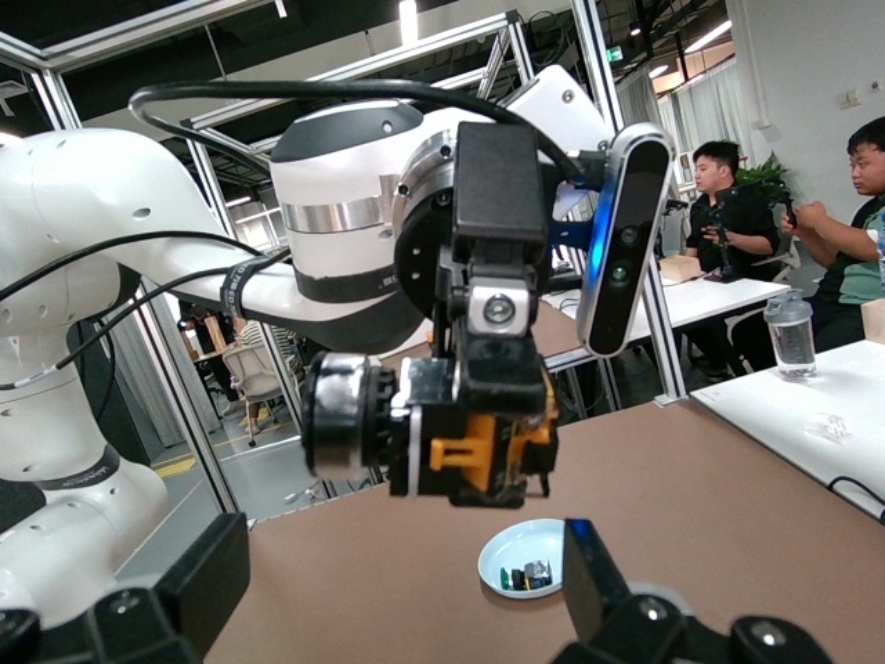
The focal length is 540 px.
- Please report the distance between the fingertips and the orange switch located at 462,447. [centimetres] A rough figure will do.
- 3 centimetres
